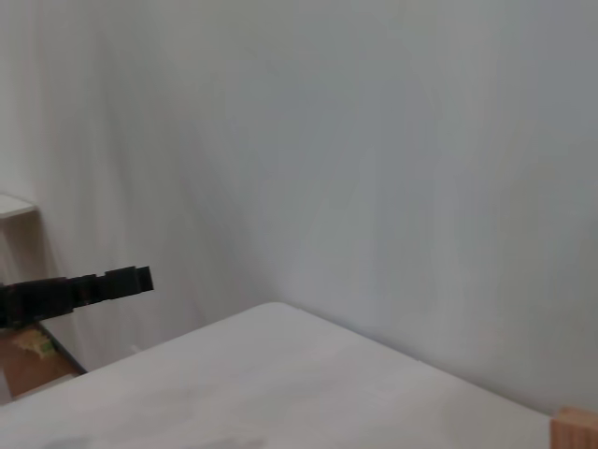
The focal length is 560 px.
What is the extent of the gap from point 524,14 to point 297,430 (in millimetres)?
385

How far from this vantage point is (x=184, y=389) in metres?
0.60

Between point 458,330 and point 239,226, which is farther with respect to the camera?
point 239,226

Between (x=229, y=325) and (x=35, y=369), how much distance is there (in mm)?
1817

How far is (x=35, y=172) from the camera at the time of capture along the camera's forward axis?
1695 mm

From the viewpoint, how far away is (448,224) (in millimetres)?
526

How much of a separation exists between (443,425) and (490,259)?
0.15m

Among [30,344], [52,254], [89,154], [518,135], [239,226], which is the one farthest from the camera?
[30,344]

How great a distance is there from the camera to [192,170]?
0.92m

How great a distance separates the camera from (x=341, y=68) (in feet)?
1.93

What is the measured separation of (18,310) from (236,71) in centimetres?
47.6

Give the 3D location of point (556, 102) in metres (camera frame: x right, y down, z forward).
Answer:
(0.184, -0.091, 0.418)

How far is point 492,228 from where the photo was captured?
490 mm

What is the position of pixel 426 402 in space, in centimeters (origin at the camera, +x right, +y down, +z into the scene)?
(11.1, 16.2, 52.3)

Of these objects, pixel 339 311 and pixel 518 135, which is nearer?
pixel 518 135

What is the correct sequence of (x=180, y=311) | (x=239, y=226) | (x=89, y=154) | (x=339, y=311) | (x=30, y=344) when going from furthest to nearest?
(x=30, y=344) → (x=89, y=154) → (x=180, y=311) → (x=239, y=226) → (x=339, y=311)

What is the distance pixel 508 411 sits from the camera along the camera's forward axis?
497 mm

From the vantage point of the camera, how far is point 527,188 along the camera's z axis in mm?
454

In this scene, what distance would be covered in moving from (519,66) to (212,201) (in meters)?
0.56

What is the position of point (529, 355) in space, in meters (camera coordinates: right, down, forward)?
(0.194, 0.112, 0.494)

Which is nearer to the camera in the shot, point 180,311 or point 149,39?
point 149,39

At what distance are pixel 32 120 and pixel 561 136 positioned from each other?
59.26 inches

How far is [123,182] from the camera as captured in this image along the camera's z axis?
1.17m
